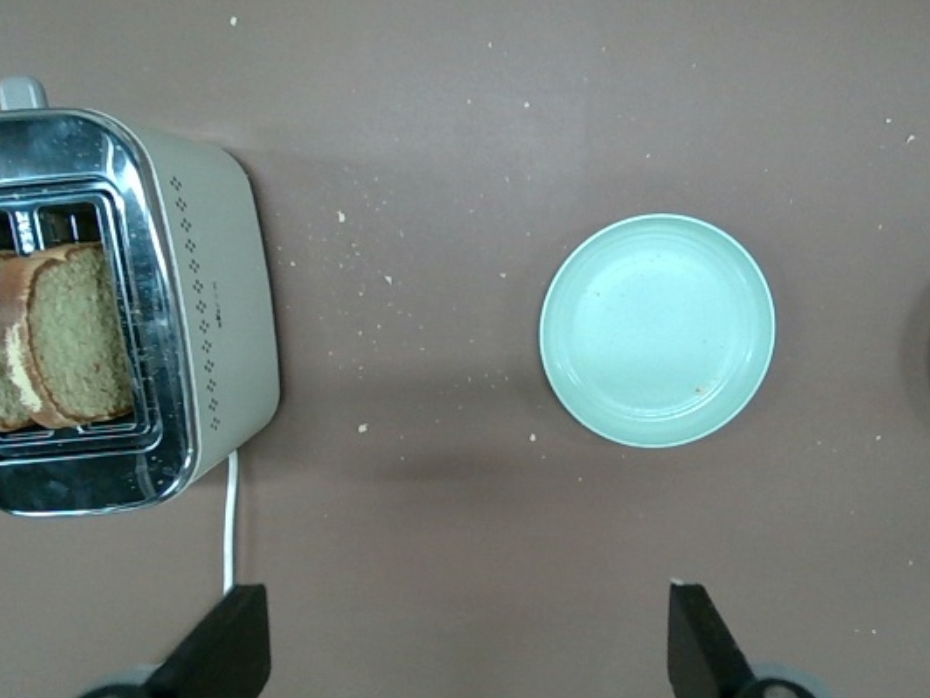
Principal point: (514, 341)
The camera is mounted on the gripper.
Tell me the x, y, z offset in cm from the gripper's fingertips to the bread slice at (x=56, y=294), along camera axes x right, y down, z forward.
(-24.8, -8.9, 21.5)
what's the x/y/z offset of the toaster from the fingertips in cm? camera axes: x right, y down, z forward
(-26.2, -15.8, 22.5)
